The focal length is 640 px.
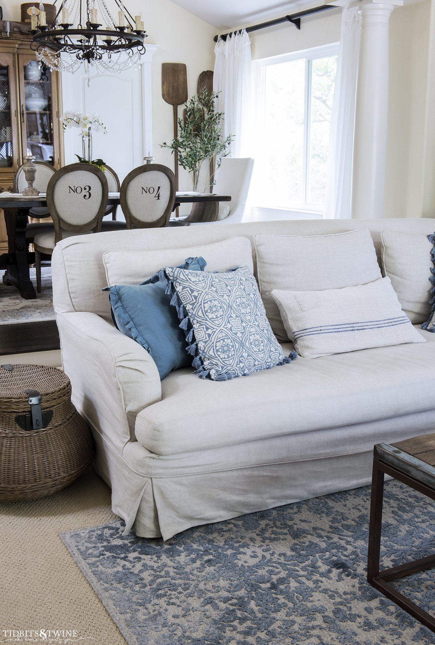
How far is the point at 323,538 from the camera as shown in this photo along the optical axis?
1976mm

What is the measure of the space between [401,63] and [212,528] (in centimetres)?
397

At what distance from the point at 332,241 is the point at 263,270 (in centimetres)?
35

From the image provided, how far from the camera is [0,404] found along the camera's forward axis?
6.89 ft

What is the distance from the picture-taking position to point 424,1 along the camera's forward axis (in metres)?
4.45

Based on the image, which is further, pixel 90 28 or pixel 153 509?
pixel 90 28

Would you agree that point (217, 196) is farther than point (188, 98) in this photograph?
No

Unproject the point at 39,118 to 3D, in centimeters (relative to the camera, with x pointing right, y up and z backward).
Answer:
(-179, 205, -643)

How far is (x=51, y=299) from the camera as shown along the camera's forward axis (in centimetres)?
495

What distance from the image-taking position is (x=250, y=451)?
6.64 feet

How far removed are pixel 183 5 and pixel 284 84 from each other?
1453 millimetres

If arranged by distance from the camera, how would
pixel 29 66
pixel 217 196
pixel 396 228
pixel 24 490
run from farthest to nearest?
pixel 29 66 > pixel 217 196 > pixel 396 228 > pixel 24 490

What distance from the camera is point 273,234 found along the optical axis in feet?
9.43

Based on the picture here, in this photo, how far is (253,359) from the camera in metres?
2.25

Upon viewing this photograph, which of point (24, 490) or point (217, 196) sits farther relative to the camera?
point (217, 196)

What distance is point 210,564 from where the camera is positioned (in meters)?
1.85

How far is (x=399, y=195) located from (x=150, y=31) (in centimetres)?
356

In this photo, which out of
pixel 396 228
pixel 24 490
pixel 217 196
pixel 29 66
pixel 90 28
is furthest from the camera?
pixel 29 66

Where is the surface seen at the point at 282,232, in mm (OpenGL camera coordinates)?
(294, 409, -2904)

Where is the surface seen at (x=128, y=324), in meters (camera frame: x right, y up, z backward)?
(-0.30, -0.01, -2.18)

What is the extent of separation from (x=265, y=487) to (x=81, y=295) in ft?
3.39

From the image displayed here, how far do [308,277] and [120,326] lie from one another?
884 mm

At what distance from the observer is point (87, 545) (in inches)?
76.5
